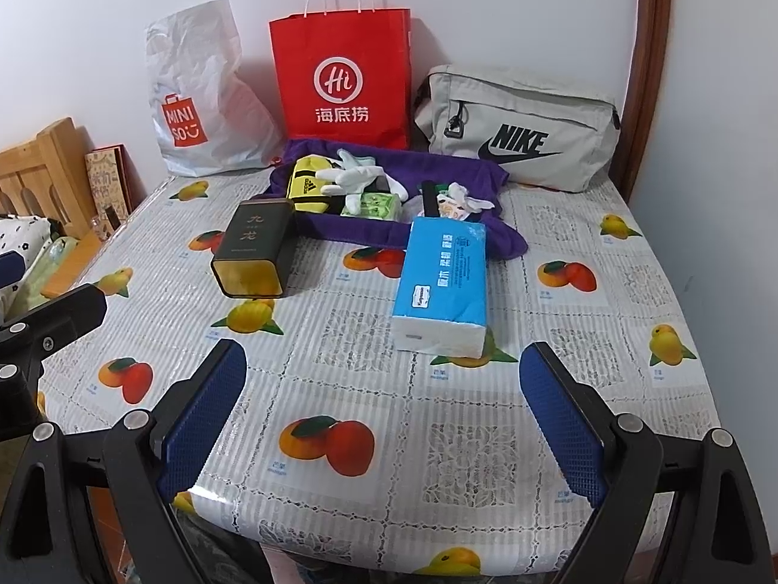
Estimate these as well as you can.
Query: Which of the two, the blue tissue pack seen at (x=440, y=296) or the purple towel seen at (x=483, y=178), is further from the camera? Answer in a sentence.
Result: It would be the purple towel.
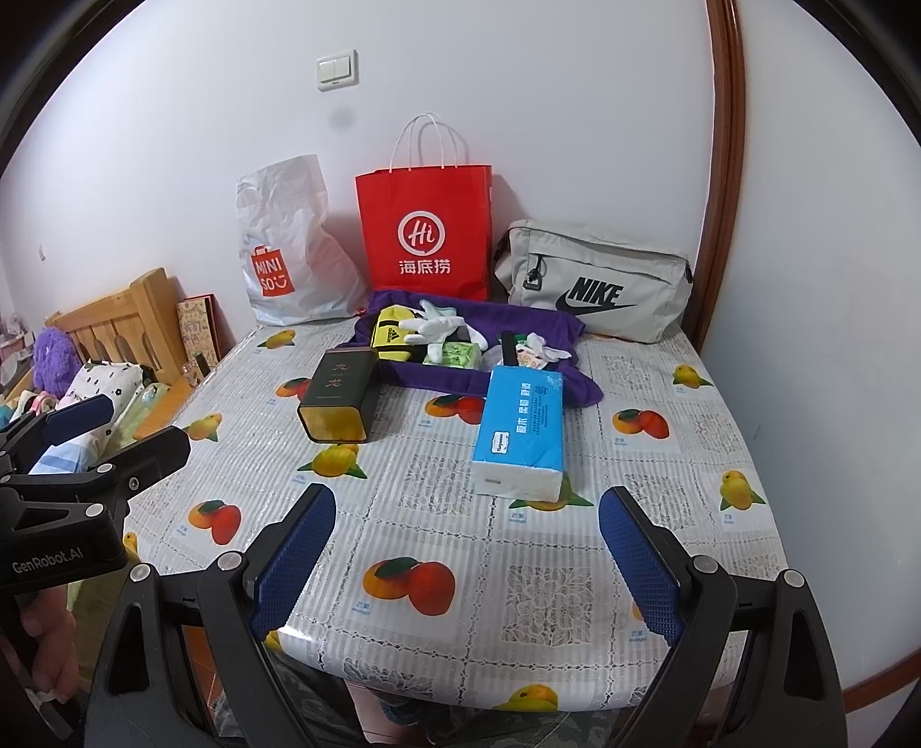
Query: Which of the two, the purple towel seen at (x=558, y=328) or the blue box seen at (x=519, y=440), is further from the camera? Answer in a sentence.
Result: It would be the purple towel.
